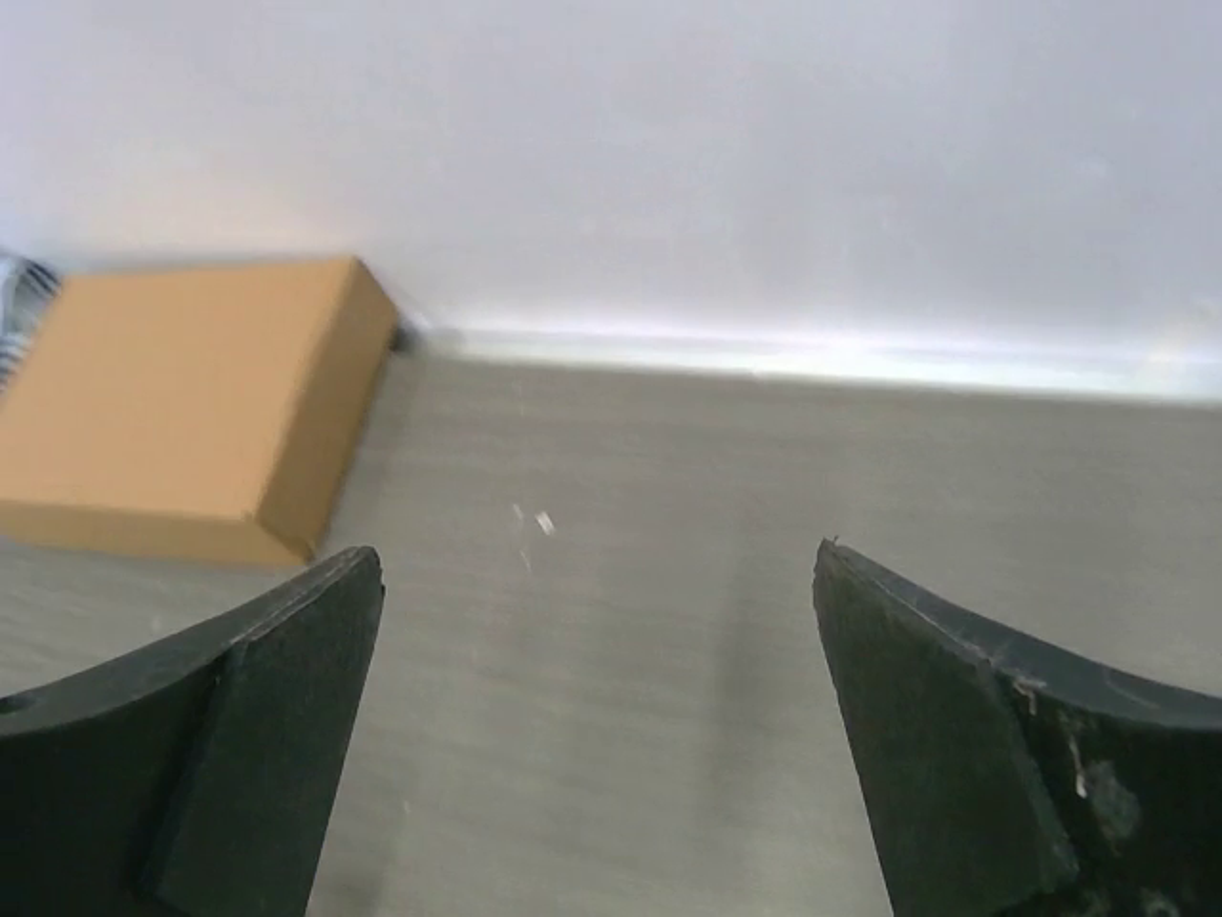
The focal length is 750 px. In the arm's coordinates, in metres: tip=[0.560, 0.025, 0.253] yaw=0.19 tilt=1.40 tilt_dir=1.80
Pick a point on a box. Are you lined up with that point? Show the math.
Box: pixel (184, 405)
Where the gripper would land if it went straight down: (714, 752)
Error right in the picture: about -0.302 m
Error up in the picture: about 0.204 m
Picture right, in the arm's axes = (cos(yaw), sin(yaw)) = (cos(0.19), sin(0.19)) = (0.982, 0.189)
Picture up, in the arm's axes = (-sin(yaw), cos(yaw)) = (-0.189, 0.982)
Move = error right * picture right + error up * picture up = -0.302 * (0.982, 0.189) + 0.204 * (-0.189, 0.982) = (-0.335, 0.143) m
New position = tip + move = (0.560, 0.025) + (-0.335, 0.143) = (0.225, 0.168) m
Length of the move = sqrt((-0.335)^2 + 0.143^2) = 0.364 m
Lined up (within 0.02 m)? 0.364 >= 0.02, so no
